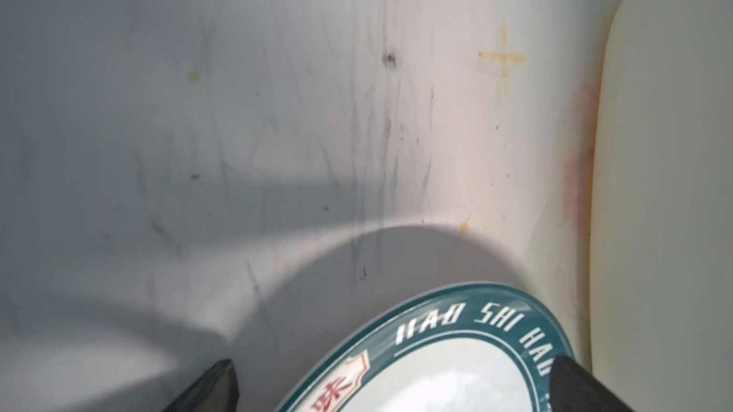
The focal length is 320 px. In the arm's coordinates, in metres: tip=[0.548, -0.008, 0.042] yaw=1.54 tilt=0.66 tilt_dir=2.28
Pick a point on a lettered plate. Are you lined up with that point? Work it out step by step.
Lettered plate: pixel (440, 376)
Where the gripper would land if it went straight down: (373, 356)
Offset right in the picture: about 0.032 m
Offset up in the picture: about -0.018 m
Picture right, in the arm's axes = (cos(yaw), sin(yaw)) = (cos(1.54), sin(1.54)) = (0.031, 1.000)
Picture up, in the arm's axes = (-sin(yaw), cos(yaw)) = (-1.000, 0.031)
Move = offset right * picture right + offset up * picture up = 0.032 * (0.031, 1.000) + (-0.018) * (-1.000, 0.031) = (0.019, 0.031) m
Goal = tip + move = (0.548, -0.008) + (0.019, 0.031) = (0.567, 0.023) m
Distance to move = sqrt(0.019^2 + 0.031^2) = 0.036 m
Lined up (within 0.02 m)? 0.036 >= 0.02, so no
